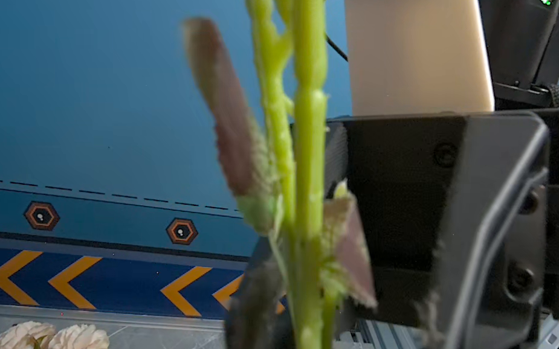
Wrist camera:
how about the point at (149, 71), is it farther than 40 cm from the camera Yes
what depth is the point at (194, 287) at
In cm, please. Approximately 67.3 cm
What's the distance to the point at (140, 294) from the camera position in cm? Approximately 67.3 cm
